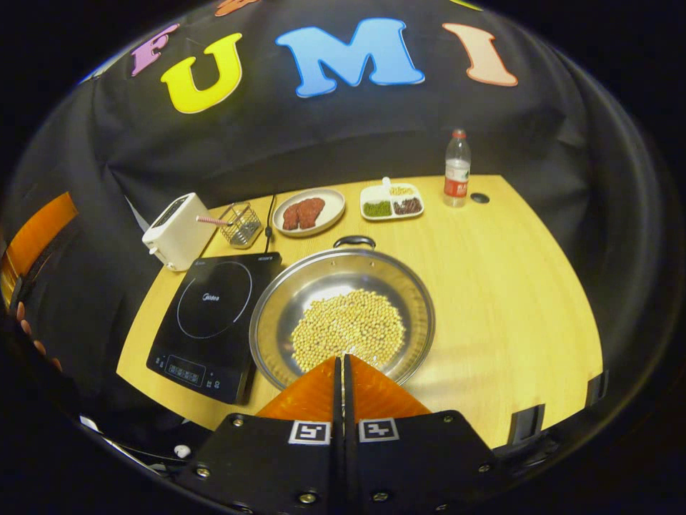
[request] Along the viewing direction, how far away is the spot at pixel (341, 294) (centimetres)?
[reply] 37.6 cm.
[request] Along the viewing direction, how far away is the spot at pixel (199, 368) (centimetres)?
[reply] 28.9 cm.
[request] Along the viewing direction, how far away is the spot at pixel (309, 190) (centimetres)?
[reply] 68.3 cm.
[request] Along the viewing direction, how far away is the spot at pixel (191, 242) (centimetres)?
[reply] 55.0 cm.
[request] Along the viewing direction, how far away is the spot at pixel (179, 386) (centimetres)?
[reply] 30.2 cm.
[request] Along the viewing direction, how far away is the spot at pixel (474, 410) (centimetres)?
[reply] 21.7 cm.
